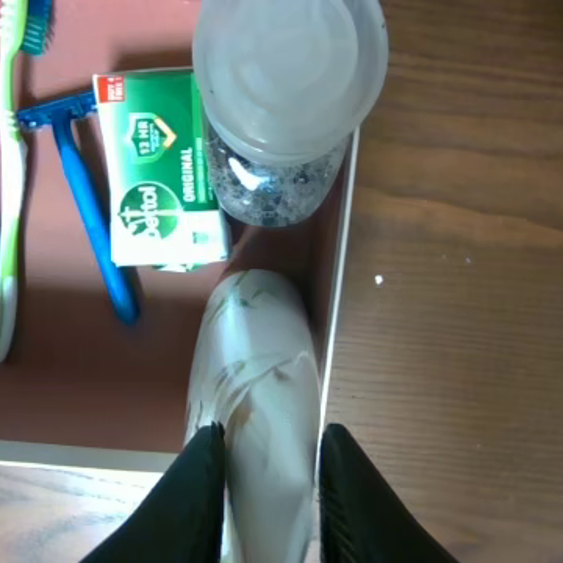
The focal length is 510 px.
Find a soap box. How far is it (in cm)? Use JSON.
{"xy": [168, 218], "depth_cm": 23.4}
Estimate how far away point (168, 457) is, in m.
0.20
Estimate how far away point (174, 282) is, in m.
0.27
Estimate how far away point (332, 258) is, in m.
0.18
